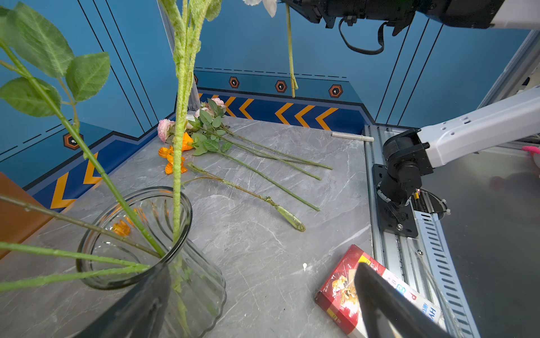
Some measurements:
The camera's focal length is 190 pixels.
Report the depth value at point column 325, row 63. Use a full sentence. The distance from the camera to point column 325, row 63 is 0.619 metres.
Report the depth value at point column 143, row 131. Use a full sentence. The distance from the camera to point column 143, row 131 is 0.684 metres.
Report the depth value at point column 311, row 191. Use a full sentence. The distance from the camera to point column 311, row 191 is 0.481 metres.
